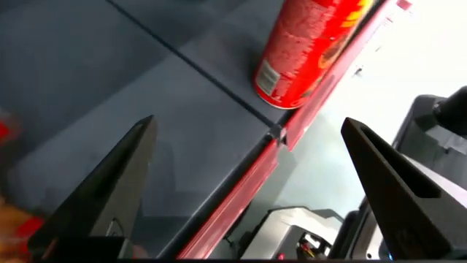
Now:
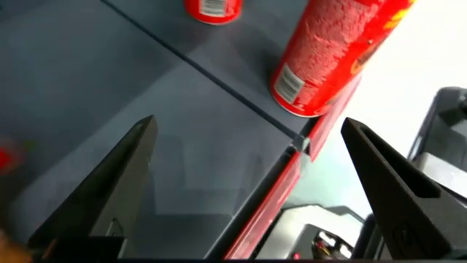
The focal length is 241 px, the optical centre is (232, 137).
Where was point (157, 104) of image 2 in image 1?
[147, 90]
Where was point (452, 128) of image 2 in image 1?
[427, 133]
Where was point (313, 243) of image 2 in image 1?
[298, 245]
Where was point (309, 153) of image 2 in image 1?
[286, 142]
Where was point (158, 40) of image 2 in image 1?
[151, 34]
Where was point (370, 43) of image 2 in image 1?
[332, 40]
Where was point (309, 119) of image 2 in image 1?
[286, 111]
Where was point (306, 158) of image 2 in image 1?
[284, 147]
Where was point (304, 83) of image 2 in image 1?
[280, 76]
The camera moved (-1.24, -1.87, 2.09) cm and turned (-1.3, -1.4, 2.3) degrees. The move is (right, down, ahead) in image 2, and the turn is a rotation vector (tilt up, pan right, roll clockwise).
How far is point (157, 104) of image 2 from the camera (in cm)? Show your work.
Same point in image 1: (147, 90)
Lens distortion: small
Without the rotation = (147, 90) rotated by (1.3, 1.4, -2.3) degrees = (151, 88)
Parallax in y = 88 − 104 = -16 px
Pixels from centre = 88 − 137 = -49 px
Depth = (focal length × move down − pixels from centre × move ahead) ÷ parallax = (241 × (-1.87) − (-49) × 2.09) ÷ (-16) = (-450.67 − (-102.41)) ÷ (-16) = -348.26 ÷ (-16) = 21.8 cm
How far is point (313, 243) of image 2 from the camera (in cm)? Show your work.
Same point in image 1: (298, 245)
Lens distortion: small
Without the rotation = (298, 245) rotated by (1.3, 1.4, -2.3) degrees = (308, 236)
Parallax in y = 236 − 243 = -7 px, too small to triangulate
Depth by eye ≈ 93.0 cm
